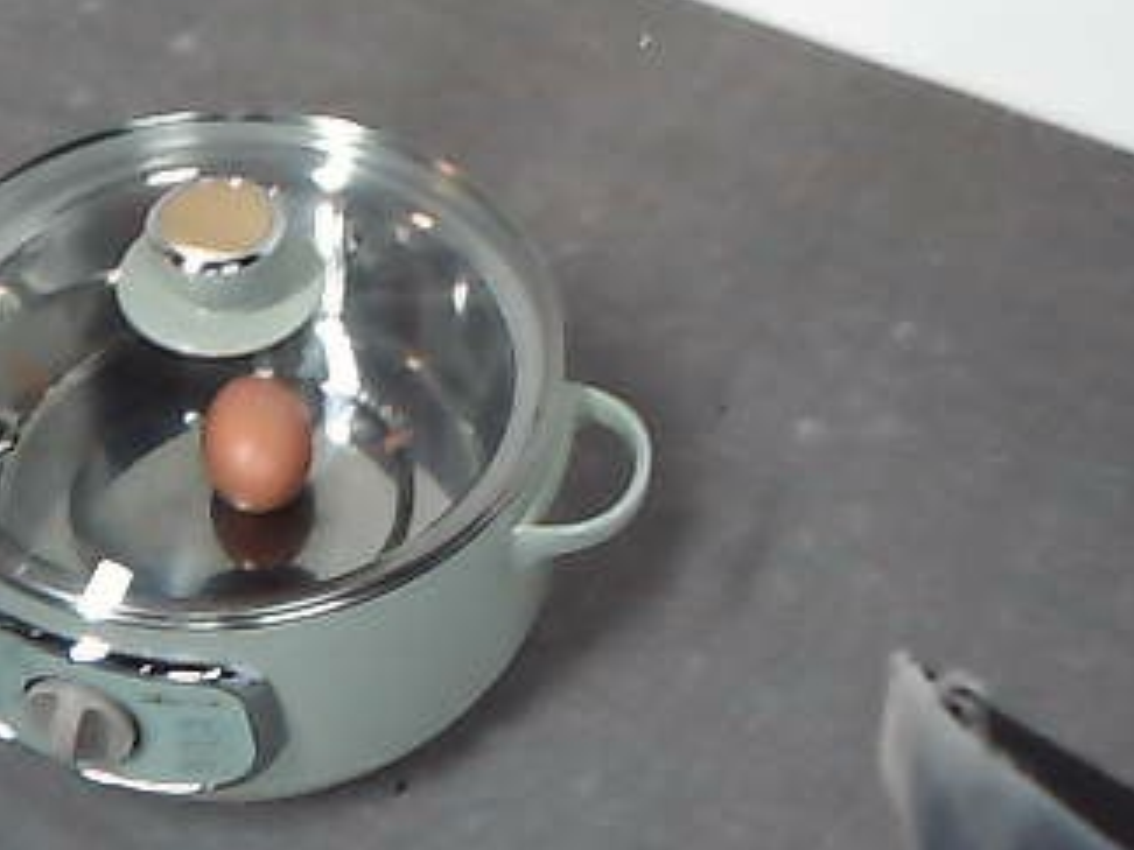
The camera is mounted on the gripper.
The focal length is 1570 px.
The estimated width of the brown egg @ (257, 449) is 0.039 m.
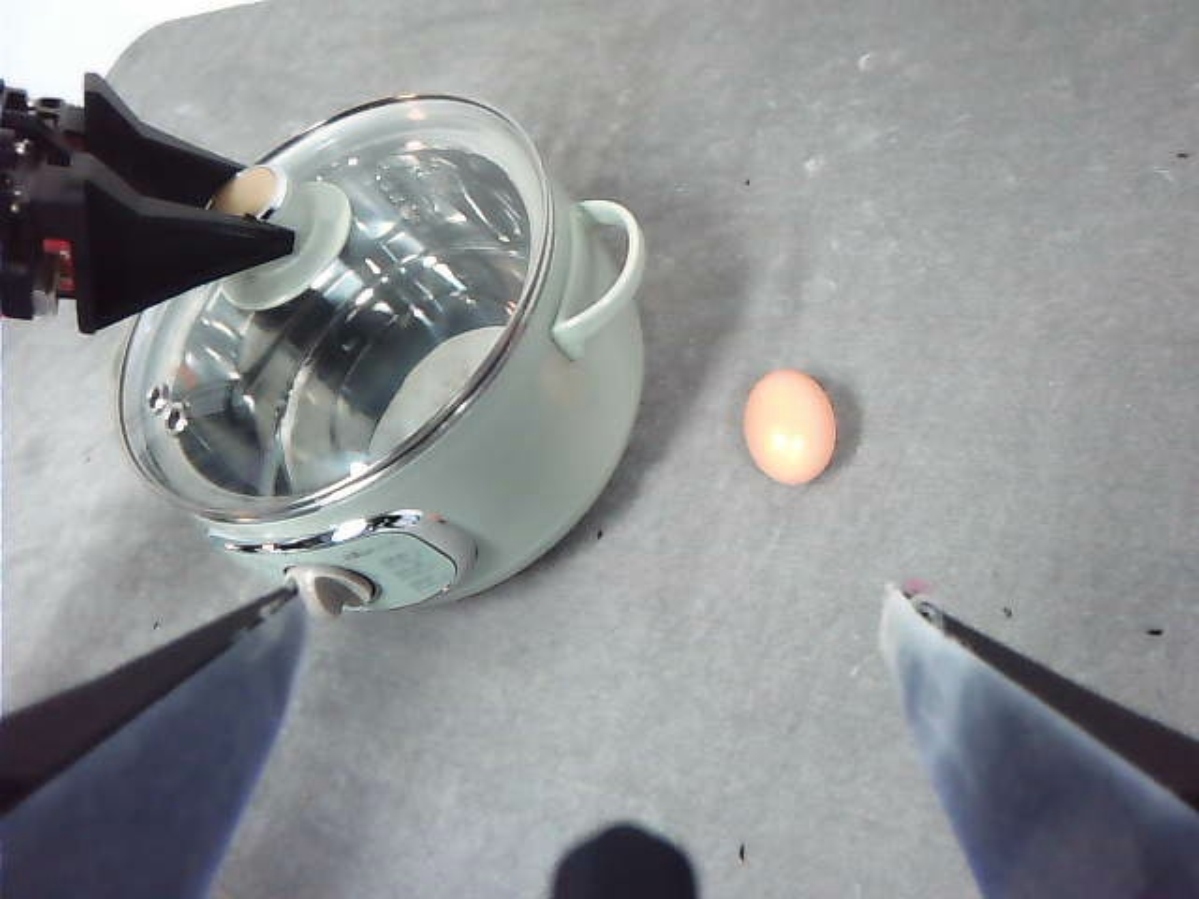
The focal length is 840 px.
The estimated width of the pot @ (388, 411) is 0.178 m.
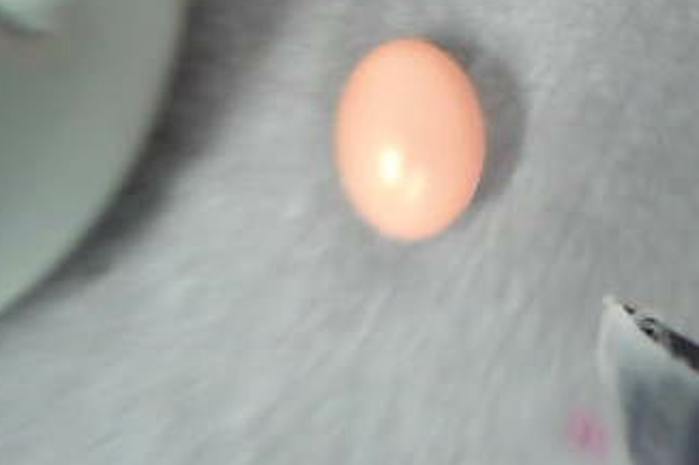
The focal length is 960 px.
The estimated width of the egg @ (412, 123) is 0.043 m.
